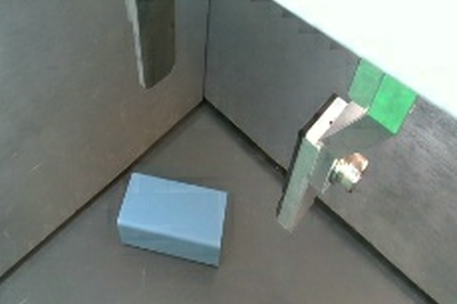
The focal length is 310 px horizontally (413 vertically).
Prompt: How far from the camera would you say the block is?
[a] 29.8cm
[b] 102.4cm
[c] 45.0cm
[d] 67.9cm
Response: a

Prompt: Length of the block?
[a] 3.0cm
[b] 9.9cm
[c] 5.5cm
Response: b

